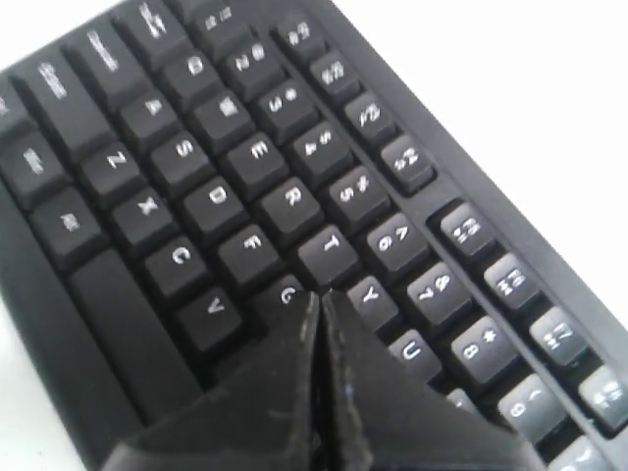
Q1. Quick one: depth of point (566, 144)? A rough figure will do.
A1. 18 cm

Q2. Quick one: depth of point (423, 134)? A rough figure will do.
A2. 16 cm

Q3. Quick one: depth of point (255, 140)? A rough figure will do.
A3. 15 cm

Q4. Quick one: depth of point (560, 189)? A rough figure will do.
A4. 18 cm

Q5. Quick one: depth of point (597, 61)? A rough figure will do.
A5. 19 cm

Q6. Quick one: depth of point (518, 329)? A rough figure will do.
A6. 14 cm

